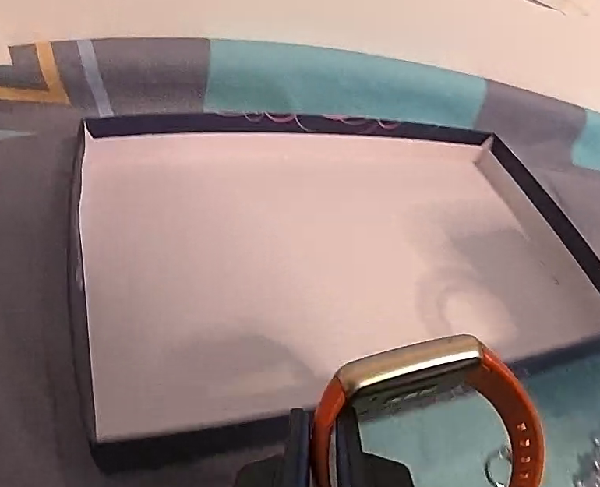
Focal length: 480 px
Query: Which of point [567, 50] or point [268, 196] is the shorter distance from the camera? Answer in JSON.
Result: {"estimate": "point [268, 196]"}
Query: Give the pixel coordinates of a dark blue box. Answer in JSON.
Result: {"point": [190, 450]}
